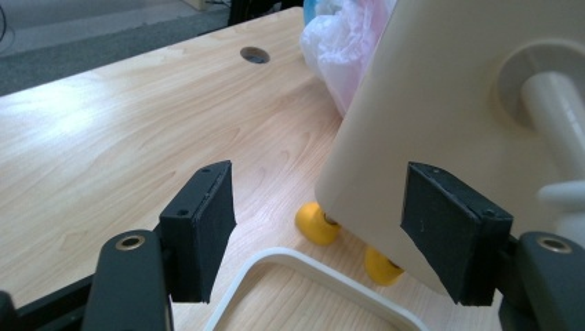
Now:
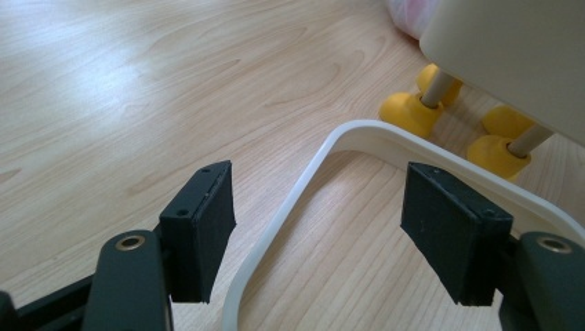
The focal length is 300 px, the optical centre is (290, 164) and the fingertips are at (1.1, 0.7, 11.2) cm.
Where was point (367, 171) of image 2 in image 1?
[279, 282]
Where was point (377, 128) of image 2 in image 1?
[284, 255]
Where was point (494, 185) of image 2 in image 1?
[370, 300]
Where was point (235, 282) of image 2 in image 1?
out of view
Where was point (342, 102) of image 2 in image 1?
[264, 211]
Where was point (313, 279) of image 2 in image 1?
out of view
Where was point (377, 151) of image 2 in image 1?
[287, 263]
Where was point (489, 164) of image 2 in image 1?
[376, 272]
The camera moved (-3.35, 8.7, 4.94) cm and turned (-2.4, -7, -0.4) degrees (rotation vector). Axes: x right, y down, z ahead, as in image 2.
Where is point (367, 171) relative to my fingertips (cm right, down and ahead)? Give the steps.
In image 1: (279, 282)
Lens distortion: small
With the camera's turn undone = (279, 282) rotated by (2.4, 7, 0.4) degrees = (315, 268)
Parallax in y = 268 - 171 = 97 px
Pixels from centre = 268 - 164 = 104 px
Depth = (focal length * move down - pixels from centre * move ahead) / parallax = (300 * 8.7 - 104 * 4.94) / 97 = (2610 - 513.76) / 97 = 2096.24 / 97 = 21.6 cm
Right of the camera = (x - centre x) * depth / focal length = (367 - 290) * 21.6 / 300 = 5.5 cm
Down from the camera = (y - centre y) * depth / focal length = (171 - 164) * 21.6 / 300 = 0.5 cm
From the fingertips = (right, down, depth) - fingertips = (5.5, 0.5, 21.6) - (1.1, 0.7, 11.2) = (4.4, -0.2, 10.4) cm
Between the fingers? no
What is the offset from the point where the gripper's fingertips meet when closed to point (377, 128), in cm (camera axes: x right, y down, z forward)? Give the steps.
In image 1: (284, 255)
Lens distortion: small
With the camera's turn undone = (284, 255) rotated by (2.4, 7, 0.4) degrees = (320, 242)
Parallax in y = 242 - 128 = 114 px
Pixels from centre = 242 - 164 = 78 px
Depth = (focal length * move down - pixels from centre * move ahead) / parallax = (300 * 8.7 - 78 * 4.94) / 114 = (2610 - 385.32) / 114 = 2224.68 / 114 = 19.5 cm
Right of the camera = (x - centre x) * depth / focal length = (377 - 290) * 19.5 / 300 = 5.7 cm
Down from the camera = (y - centre y) * depth / focal length = (128 - 164) * 19.5 / 300 = -2.3 cm
From the fingertips = (right, down, depth) - fingertips = (5.7, -2.3, 19.5) - (1.1, 0.7, 11.2) = (4.6, -3.0, 8.3) cm
Between the fingers? no
